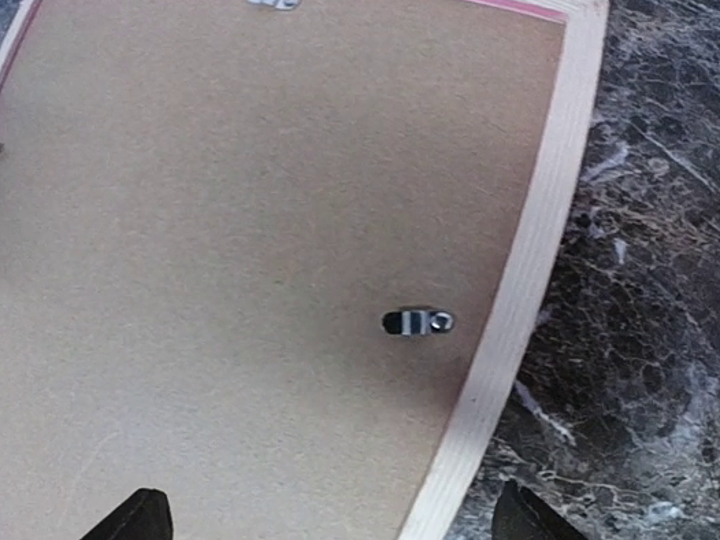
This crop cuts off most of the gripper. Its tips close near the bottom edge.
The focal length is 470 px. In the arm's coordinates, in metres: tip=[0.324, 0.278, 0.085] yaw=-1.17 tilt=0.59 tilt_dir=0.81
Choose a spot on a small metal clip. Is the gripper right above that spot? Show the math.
Small metal clip: at (407, 322)
Going straight down, the gripper lands at: (379, 447)
Error right in the image ≈ 0.010 m
Error up in the image ≈ 0.042 m
Image right, in the arm's axes = (cos(yaw), sin(yaw)) = (cos(-1.17), sin(-1.17)) = (0.390, -0.921)
Image up, in the arm's axes = (-sin(yaw), cos(yaw)) = (0.921, 0.390)
Move = error right · image right + error up · image up = 0.010 · (0.390, -0.921) + 0.042 · (0.921, 0.390) = (0.043, 0.007) m
Goal = tip + move = (0.324, 0.278) + (0.043, 0.007) = (0.367, 0.285) m
Length of the move = √(0.043² + 0.007²) = 0.044 m
Lined up (within 0.02 m)? 0.044 ≥ 0.02, so no
